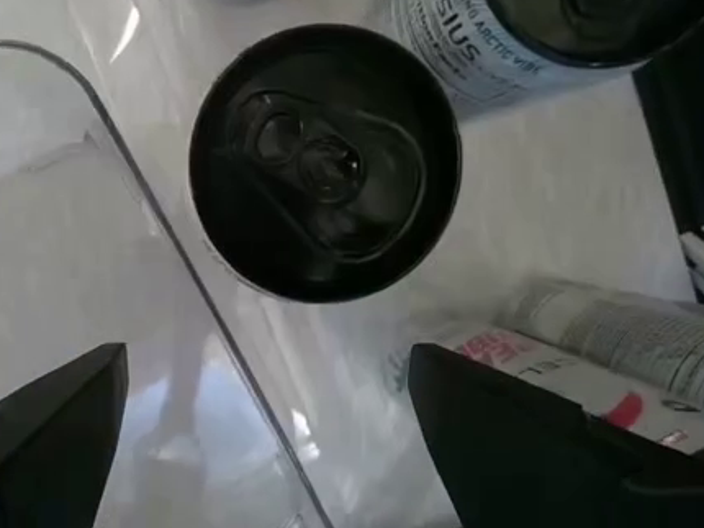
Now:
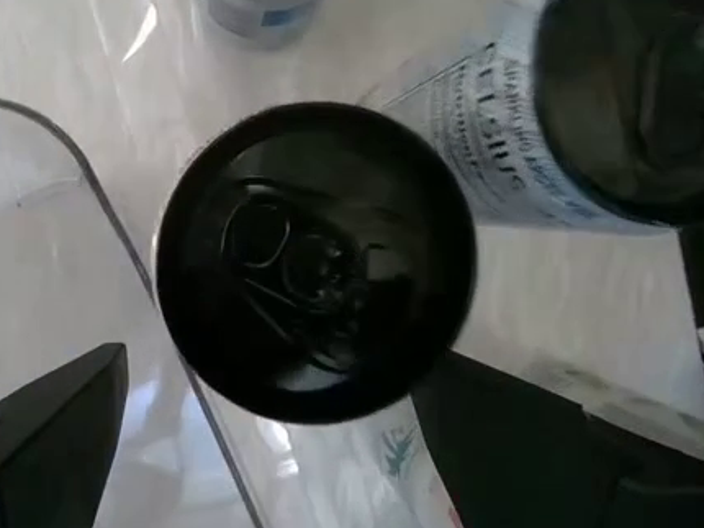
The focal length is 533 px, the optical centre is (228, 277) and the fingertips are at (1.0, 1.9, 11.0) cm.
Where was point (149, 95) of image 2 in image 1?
[146, 56]
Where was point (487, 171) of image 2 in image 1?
[446, 50]
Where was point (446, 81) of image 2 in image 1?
out of view
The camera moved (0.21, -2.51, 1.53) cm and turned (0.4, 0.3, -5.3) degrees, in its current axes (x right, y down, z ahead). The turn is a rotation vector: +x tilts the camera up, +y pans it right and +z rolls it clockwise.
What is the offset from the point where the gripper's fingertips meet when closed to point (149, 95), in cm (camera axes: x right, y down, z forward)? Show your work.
In image 1: (146, 56)
Lens distortion: small
Corrected for the turn = (146, 56) rotated by (-0.4, -0.3, 5.3) degrees = (164, 53)
Disparity in y = 53 - 95 = -42 px
Pixels from centre = 53 - 277 = -224 px
Depth = (focal length × move down - pixels from centre × move ahead) / disparity = (533 × (-2.51) - (-224) × 1.53) / (-42) = (-1337.83 - (-342.72)) / (-42) = -995.11 / (-42) = 23.7 cm
Right of the camera = (x - centre x) × depth / focal length = (149 - 228) × 23.7 / 533 = -3.5 cm
Down from the camera = (y - centre y) × depth / focal length = (95 - 277) × 23.7 / 533 = -8.1 cm
Offset = (right, down, depth) - fingertips = (-3.5, -8.1, 23.7) - (1.0, 1.9, 11.0) = (-4.5, -10.0, 12.7) cm
Between the fingers? no
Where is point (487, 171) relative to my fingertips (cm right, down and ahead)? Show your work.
In image 1: (446, 50)
Lens distortion: small
Corrected for the turn = (446, 50) rotated by (-0.4, -0.3, 5.3) degrees = (462, 76)
Disparity in y = 76 - 171 = -95 px
Pixels from centre = 76 - 277 = -201 px
Depth = (focal length × move down - pixels from centre × move ahead) / disparity = (533 × (-2.51) - (-201) × 1.53) / (-95) = (-1337.83 - (-307.53)) / (-95) = -1030.3 / (-95) = 10.8 cm
Right of the camera = (x - centre x) × depth / focal length = (487 - 228) × 10.8 / 533 = 5.2 cm
Down from the camera = (y - centre y) × depth / focal length = (171 - 277) × 10.8 / 533 = -2.1 cm
Offset = (right, down, depth) - fingertips = (5.2, -2.1, 10.8) - (1.0, 1.9, 11.0) = (4.2, -4.0, -0.2) cm
Between the fingers? no
